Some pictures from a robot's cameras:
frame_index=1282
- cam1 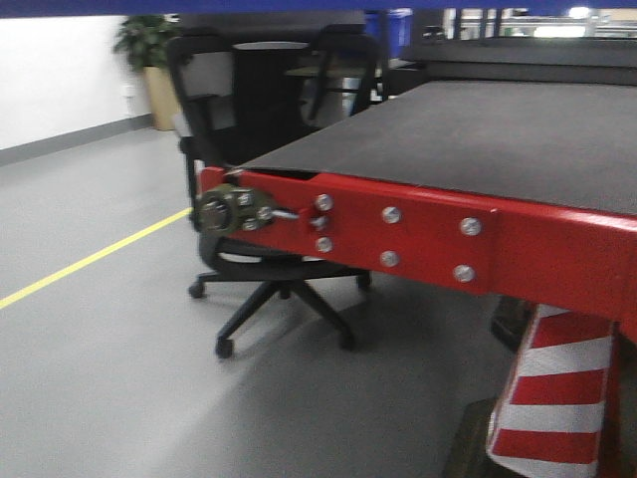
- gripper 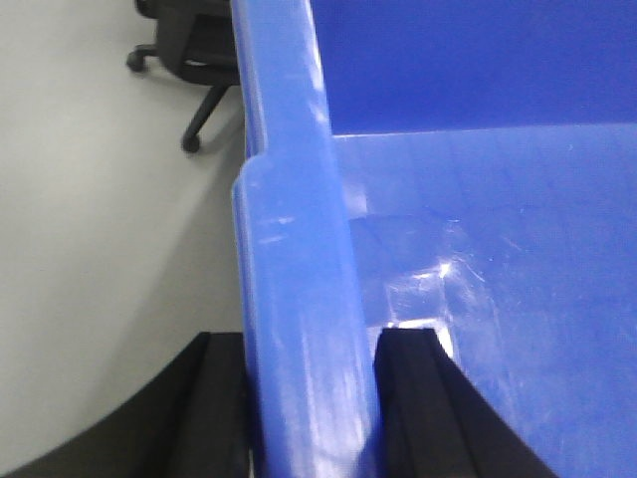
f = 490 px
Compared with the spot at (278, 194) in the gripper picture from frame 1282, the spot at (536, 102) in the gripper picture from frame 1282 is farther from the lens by 19 cm.
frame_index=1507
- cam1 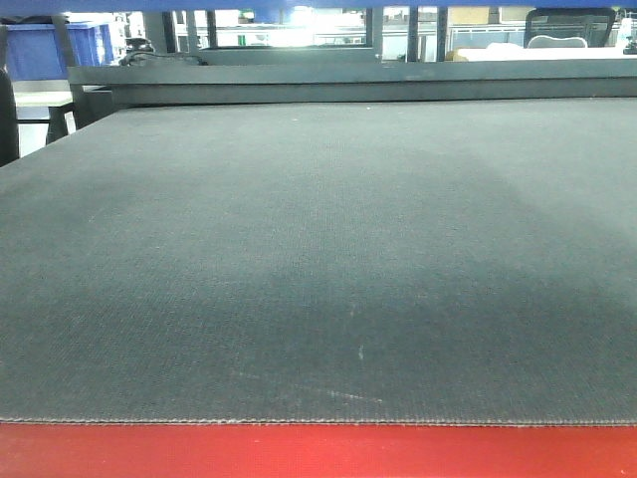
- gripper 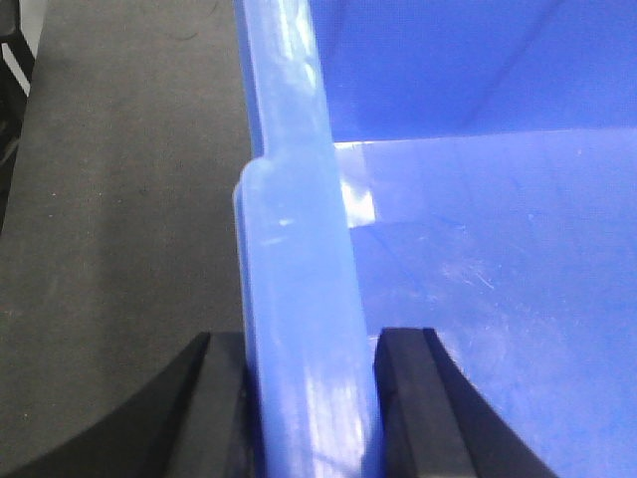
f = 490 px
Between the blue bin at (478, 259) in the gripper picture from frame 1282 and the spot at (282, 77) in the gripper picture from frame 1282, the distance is 20 cm.
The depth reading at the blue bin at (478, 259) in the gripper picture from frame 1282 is 29 cm.
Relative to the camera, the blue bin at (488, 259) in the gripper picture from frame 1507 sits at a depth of 30 cm.
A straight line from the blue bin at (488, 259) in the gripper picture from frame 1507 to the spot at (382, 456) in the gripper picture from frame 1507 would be 24 cm long.
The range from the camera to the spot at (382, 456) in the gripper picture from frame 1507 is 8 cm.
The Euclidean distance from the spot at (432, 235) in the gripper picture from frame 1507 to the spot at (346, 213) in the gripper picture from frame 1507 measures 5 cm.
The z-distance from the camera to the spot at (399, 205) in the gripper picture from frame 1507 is 31 cm.
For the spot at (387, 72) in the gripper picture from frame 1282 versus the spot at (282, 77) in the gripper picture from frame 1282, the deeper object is the spot at (387, 72) in the gripper picture from frame 1282.
